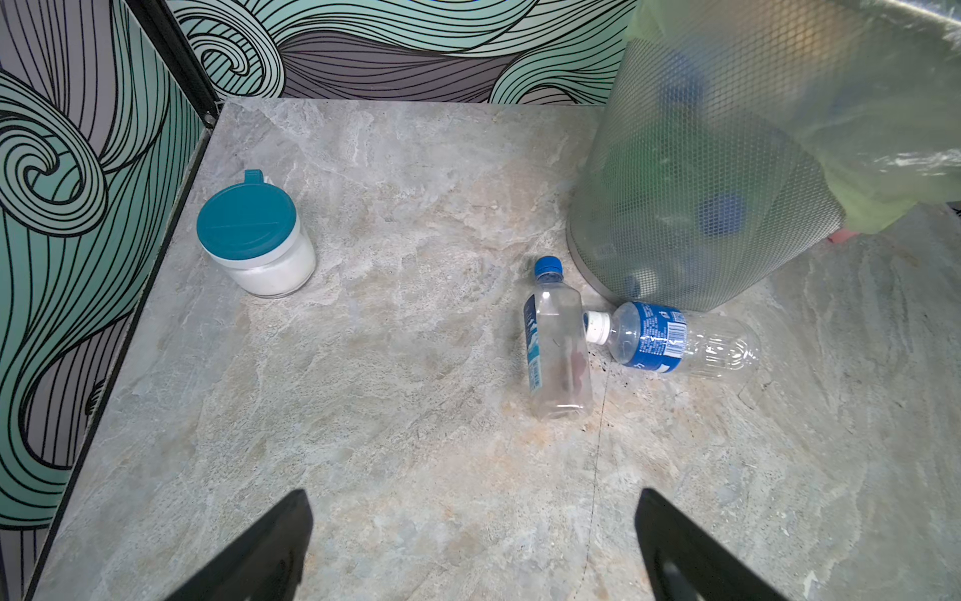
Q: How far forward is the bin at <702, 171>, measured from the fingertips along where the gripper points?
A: around 201 mm
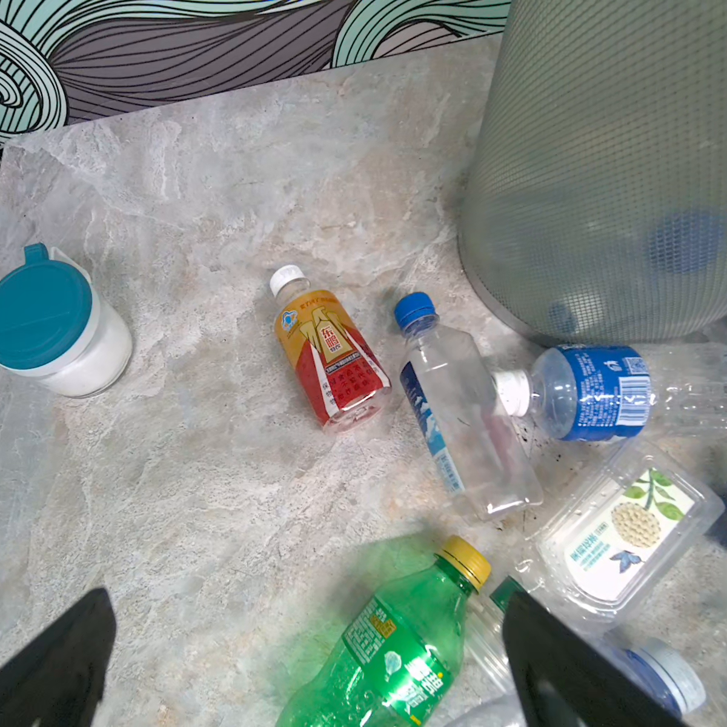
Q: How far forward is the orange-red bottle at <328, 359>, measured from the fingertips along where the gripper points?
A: around 203 mm
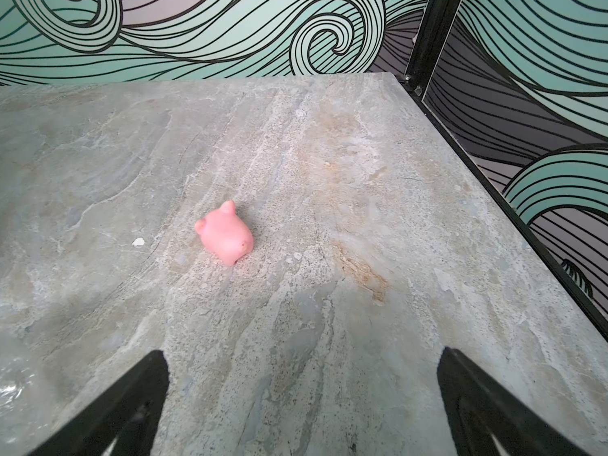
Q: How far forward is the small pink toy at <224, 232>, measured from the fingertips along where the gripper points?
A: around 103 mm
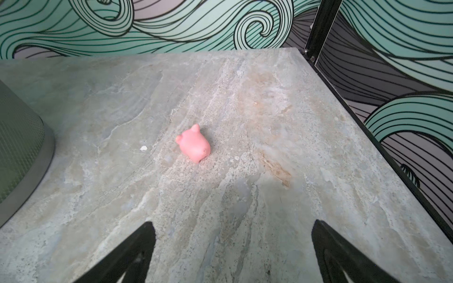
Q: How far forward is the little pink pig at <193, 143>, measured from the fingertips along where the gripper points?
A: around 103 mm
